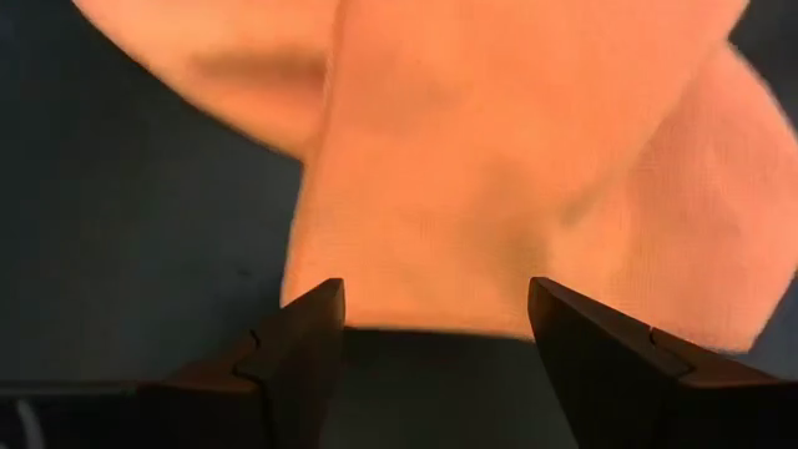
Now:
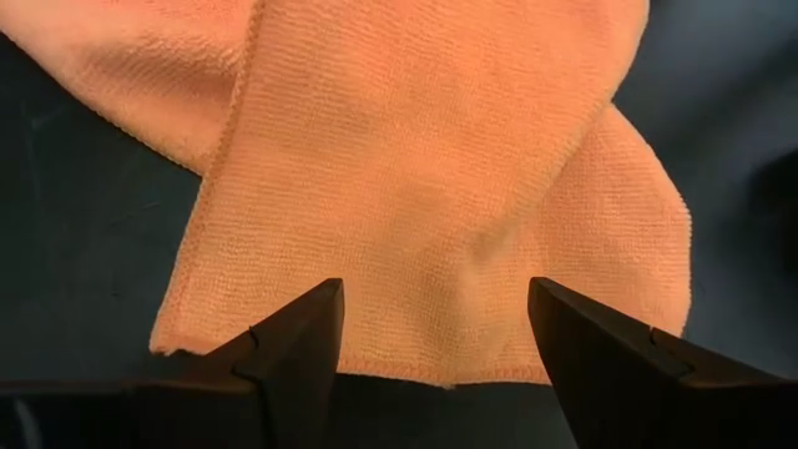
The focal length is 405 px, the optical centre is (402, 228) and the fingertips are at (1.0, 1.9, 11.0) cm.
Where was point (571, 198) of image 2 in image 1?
[671, 153]
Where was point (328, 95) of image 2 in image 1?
[412, 80]
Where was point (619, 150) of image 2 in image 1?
[729, 97]
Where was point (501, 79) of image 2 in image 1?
[589, 39]
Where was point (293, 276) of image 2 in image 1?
[390, 250]
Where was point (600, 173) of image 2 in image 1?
[706, 124]
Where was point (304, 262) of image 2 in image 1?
[399, 237]
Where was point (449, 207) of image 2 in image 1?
[533, 177]
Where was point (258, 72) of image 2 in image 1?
[345, 61]
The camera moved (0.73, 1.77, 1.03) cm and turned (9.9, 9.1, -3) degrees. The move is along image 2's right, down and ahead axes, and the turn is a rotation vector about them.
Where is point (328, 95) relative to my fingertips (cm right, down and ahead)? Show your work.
Same point in image 1: (412, 80)
Lens distortion: small
Without the rotation = (412, 80) rotated by (-9.9, -9.1, 3) degrees = (354, 154)
Disparity in y = 154 - 95 = 59 px
Pixels from centre = 154 - 228 = -74 px
Depth = (focal length * move down - pixels from centre * move ahead) / disparity = (405 * 1.77 - (-74) * 1.03) / 59 = (716.85 - (-76.22)) / 59 = 793.07 / 59 = 13.4 cm
Right of the camera = (x - centre x) * depth / focal length = (328 - 402) * 13.4 / 405 = -2.4 cm
Down from the camera = (y - centre y) * depth / focal length = (95 - 228) * 13.4 / 405 = -4.4 cm
Offset = (right, down, depth) - fingertips = (-2.4, -4.4, 13.4) - (1.0, 1.9, 11.0) = (-3.4, -6.3, 2.4) cm
Would the fingertips close on that exact spot? no
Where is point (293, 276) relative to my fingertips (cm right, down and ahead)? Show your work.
Same point in image 1: (390, 250)
Lens distortion: small
Without the rotation = (390, 250) rotated by (-9.9, -9.1, 3) degrees = (320, 320)
Disparity in y = 320 - 276 = 44 px
Pixels from centre = 320 - 228 = 92 px
Depth = (focal length * move down - pixels from centre * move ahead) / disparity = (405 * 1.77 - 92 * 1.03) / 44 = (716.85 - 94.76) / 44 = 622.09 / 44 = 14.1 cm
Right of the camera = (x - centre x) * depth / focal length = (293 - 402) * 14.1 / 405 = -3.8 cm
Down from the camera = (y - centre y) * depth / focal length = (276 - 228) * 14.1 / 405 = 1.7 cm
Offset = (right, down, depth) - fingertips = (-3.8, 1.7, 14.1) - (1.0, 1.9, 11.0) = (-4.8, -0.2, 3.1) cm
Would the fingertips close on that exact spot? no
